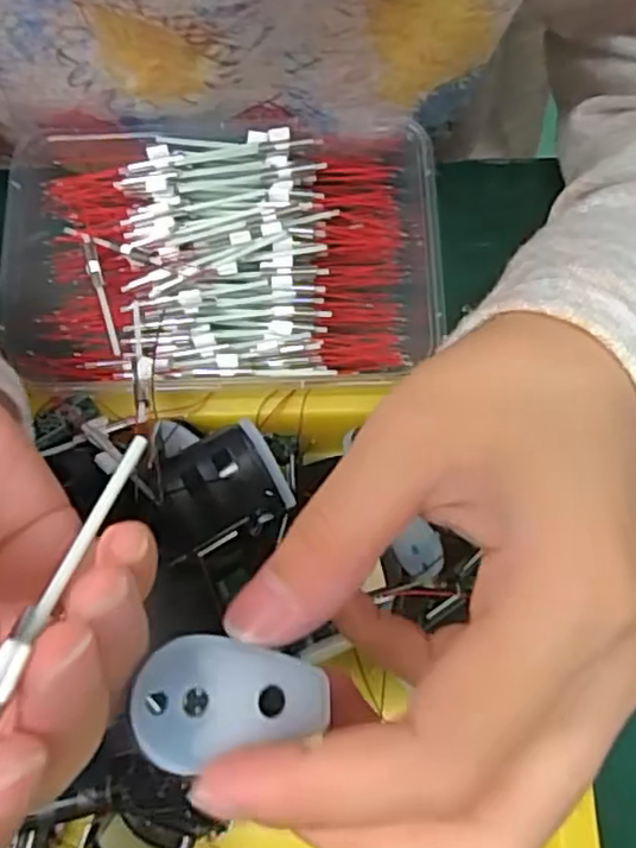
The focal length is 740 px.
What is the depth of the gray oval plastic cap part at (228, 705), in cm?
13.2
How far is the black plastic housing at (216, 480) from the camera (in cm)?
26.1
